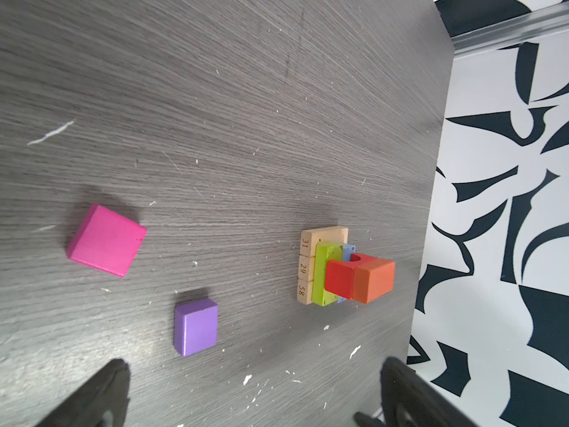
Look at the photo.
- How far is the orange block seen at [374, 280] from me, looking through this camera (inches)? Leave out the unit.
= 9.5
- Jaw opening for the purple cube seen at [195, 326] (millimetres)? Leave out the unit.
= 32
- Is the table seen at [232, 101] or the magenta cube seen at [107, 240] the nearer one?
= magenta cube
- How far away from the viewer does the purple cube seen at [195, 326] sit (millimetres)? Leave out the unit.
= 187
